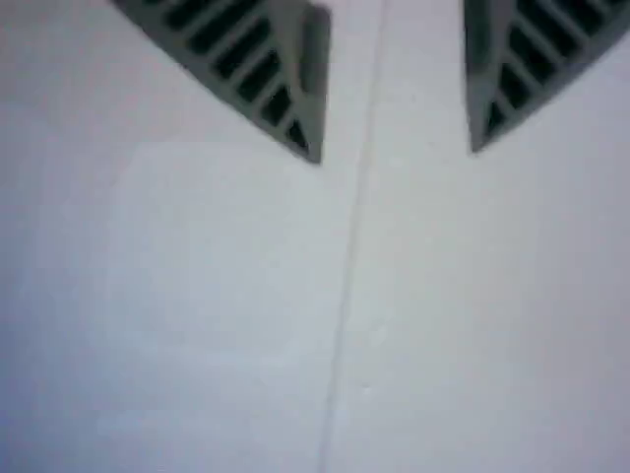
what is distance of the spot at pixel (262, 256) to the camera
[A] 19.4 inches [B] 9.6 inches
B
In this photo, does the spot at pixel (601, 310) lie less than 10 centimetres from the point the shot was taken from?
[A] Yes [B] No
B
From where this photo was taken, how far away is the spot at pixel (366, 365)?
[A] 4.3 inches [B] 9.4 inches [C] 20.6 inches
B
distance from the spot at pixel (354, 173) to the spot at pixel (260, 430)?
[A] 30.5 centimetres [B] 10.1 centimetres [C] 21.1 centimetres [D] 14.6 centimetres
D
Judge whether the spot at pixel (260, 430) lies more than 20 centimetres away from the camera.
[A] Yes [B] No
A
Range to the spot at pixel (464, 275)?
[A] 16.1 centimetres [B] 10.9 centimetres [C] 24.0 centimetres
C
